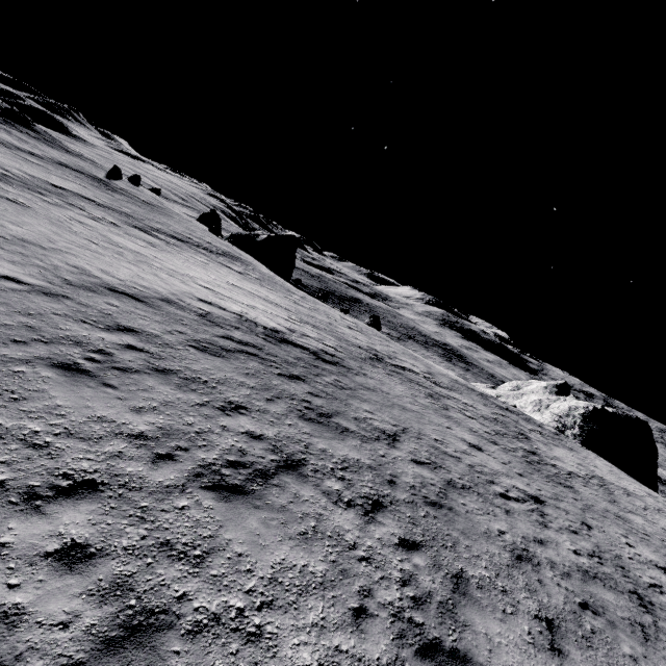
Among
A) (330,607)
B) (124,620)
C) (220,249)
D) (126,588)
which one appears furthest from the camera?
(220,249)

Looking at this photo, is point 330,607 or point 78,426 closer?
point 330,607

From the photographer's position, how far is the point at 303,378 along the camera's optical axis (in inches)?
507

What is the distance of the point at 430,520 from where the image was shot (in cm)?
823

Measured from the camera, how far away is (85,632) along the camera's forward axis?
3416mm

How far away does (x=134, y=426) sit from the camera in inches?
249

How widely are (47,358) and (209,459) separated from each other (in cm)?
401

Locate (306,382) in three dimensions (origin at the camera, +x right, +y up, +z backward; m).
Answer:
(-1.01, -1.87, -12.62)

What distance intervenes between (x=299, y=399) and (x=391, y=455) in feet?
11.3

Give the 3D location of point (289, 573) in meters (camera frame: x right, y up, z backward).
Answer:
(-0.66, -3.69, -5.11)

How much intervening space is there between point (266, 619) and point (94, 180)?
42812 millimetres

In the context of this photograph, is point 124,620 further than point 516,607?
No

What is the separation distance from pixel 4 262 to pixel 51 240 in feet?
13.6

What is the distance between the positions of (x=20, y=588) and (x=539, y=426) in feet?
110

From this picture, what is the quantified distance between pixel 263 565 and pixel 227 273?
22.4 m

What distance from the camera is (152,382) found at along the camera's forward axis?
7883mm

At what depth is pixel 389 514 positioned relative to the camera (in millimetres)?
7672

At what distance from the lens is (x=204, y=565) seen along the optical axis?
4.60 meters

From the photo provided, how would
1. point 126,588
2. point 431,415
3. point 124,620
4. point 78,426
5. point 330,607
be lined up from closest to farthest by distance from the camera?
point 124,620
point 126,588
point 330,607
point 78,426
point 431,415

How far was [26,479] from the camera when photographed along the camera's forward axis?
450 cm

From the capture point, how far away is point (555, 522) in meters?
11.9

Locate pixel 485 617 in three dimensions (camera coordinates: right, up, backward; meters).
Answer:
(2.85, -5.32, -6.22)

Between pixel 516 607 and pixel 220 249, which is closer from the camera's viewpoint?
pixel 516 607
